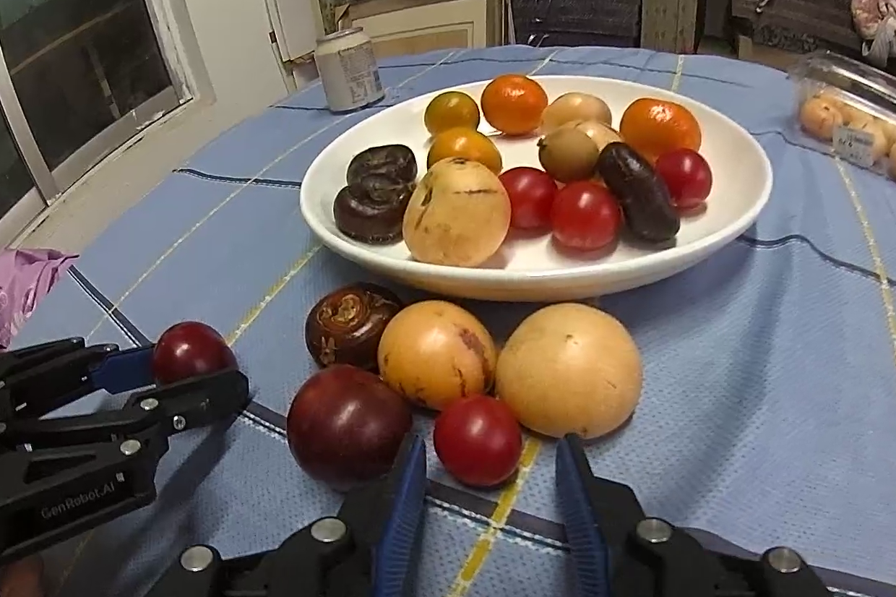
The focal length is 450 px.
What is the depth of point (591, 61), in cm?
44.3
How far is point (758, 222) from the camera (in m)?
0.21
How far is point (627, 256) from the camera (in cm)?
18.4
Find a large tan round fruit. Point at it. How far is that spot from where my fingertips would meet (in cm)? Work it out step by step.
Where the fingertips would meet: at (492, 459), depth ~ 12.9 cm
Large tan round fruit: at (569, 371), depth ~ 12.5 cm
Forward = object depth - fingertip depth = 12.5 - 12.9 = -0.4 cm
Right of the fingertips ~ 2.2 cm
Down from the fingertips ~ -2.7 cm
Distance = sqrt(forward**2 + right**2 + down**2) = sqrt((-0.4)**2 + 2.2**2 + (-2.7)**2) = 3.5 cm
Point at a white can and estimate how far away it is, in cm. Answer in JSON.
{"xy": [345, 55], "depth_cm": 37.3}
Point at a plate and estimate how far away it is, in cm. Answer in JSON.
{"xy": [738, 152], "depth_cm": 20.6}
